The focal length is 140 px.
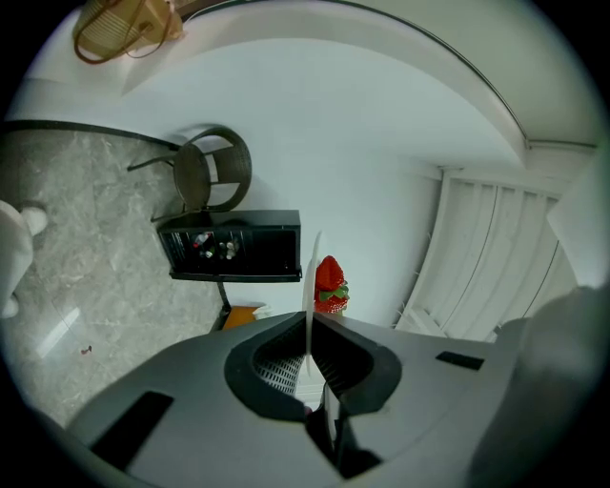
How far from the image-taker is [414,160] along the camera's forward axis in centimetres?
118.4

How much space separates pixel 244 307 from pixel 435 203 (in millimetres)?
2782

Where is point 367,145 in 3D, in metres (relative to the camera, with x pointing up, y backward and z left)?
(0.920, -1.133, -0.576)

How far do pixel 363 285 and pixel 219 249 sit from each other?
1696 millimetres

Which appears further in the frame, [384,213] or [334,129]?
[384,213]

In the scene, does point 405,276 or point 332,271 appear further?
point 405,276

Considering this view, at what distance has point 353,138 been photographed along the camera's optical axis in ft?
3.635

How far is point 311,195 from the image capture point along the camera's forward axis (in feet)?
4.339

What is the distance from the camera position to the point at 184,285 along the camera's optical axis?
1.031 meters

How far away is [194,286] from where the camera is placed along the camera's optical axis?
46.32 inches

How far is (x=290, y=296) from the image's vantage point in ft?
5.638

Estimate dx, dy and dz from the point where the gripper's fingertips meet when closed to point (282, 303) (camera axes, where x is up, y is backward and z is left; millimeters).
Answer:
(-724, -1641, 308)

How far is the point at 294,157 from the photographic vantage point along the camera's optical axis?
1176mm

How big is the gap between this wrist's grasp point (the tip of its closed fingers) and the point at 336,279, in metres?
0.040

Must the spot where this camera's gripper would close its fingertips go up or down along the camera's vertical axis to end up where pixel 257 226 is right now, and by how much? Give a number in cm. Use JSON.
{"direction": "up", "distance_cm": 15.3}

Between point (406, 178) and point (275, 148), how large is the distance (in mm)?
1363

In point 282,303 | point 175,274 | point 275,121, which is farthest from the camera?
point 282,303

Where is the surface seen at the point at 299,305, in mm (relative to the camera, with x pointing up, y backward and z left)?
(-812, -1778, 81)

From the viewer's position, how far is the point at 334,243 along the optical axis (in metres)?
1.523

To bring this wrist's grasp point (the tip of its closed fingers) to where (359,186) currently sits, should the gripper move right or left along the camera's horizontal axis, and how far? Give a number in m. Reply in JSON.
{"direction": "right", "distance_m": 0.520}

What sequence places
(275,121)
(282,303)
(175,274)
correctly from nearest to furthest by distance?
(175,274), (275,121), (282,303)

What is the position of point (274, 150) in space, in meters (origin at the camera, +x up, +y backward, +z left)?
(0.832, -1.134, 0.285)

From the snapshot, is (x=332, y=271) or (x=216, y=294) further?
(x=216, y=294)

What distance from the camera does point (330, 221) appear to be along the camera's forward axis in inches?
56.25

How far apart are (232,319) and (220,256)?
0.939 meters

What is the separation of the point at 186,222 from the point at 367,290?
2.091 meters

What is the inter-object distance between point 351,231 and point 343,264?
1.333 ft
